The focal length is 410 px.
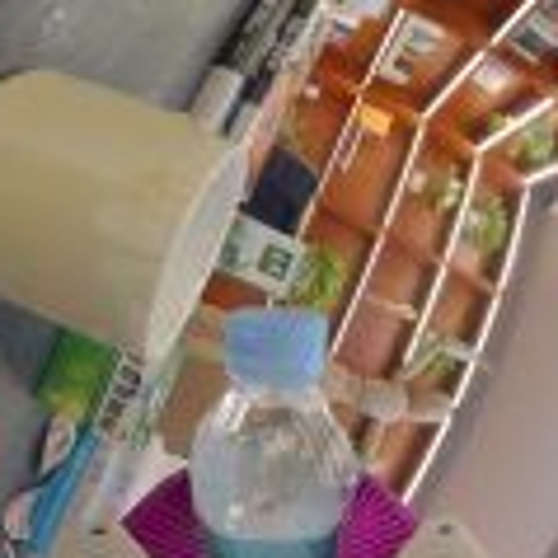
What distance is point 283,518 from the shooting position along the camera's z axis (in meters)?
0.092

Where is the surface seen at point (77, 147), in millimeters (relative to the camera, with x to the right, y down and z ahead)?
(-55, -37, 99)

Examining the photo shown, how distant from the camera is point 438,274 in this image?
2298 mm

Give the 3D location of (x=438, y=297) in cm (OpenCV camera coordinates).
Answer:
(101.2, 11.1, 246.4)

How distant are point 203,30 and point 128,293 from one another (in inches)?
9.25

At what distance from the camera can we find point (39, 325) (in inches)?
8.30

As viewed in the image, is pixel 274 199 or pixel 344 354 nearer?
pixel 274 199

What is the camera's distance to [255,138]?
14.98 inches

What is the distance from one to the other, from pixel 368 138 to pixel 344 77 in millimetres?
429

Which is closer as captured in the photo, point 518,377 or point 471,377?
point 518,377

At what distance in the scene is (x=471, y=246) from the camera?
2.349m

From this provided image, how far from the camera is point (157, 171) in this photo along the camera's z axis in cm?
10.1

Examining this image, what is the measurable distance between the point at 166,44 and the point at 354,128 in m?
2.364

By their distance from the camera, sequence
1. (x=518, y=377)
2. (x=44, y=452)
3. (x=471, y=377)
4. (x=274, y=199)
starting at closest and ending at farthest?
(x=44, y=452) → (x=274, y=199) → (x=518, y=377) → (x=471, y=377)

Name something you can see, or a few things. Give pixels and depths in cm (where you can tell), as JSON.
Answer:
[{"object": "water bottle", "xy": [279, 480]}, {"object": "cream cup", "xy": [82, 199], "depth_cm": 9.6}]

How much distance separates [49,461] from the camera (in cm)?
27.2

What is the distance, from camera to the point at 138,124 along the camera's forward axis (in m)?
0.108

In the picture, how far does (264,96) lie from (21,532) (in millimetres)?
432
